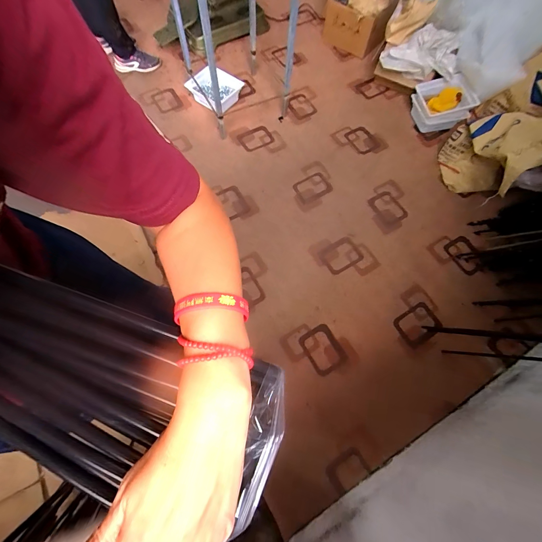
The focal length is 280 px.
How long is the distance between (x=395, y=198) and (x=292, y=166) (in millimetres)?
565

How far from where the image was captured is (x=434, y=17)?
53.26 inches

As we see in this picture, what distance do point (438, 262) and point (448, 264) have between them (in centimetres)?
4.7

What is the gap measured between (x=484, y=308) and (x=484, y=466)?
69.7cm

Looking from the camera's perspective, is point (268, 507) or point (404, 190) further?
point (404, 190)

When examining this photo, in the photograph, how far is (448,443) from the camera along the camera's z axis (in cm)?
91.9

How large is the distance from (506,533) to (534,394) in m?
0.54

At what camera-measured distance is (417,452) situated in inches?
38.06

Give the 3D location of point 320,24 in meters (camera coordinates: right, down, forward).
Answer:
(0.348, -1.720, 1.937)

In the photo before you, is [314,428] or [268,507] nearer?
[268,507]

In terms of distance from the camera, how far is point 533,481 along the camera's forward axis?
0.62m

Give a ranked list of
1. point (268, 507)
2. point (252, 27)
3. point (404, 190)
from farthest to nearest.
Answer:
point (252, 27) > point (404, 190) > point (268, 507)

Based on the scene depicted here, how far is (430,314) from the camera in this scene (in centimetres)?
120.0

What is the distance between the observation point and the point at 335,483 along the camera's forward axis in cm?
96.1

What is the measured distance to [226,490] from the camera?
0.566 feet

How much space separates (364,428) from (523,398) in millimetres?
517

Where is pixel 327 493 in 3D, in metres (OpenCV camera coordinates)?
(0.193, 0.757, 0.942)

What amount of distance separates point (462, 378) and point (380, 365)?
0.32 metres

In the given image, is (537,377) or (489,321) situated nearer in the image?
(537,377)

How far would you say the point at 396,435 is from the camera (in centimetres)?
101.0

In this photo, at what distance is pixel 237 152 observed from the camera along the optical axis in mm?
1571

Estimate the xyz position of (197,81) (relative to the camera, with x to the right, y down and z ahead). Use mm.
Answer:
(-414, -1063, 1553)

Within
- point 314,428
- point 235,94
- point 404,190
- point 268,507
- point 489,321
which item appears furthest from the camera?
point 235,94
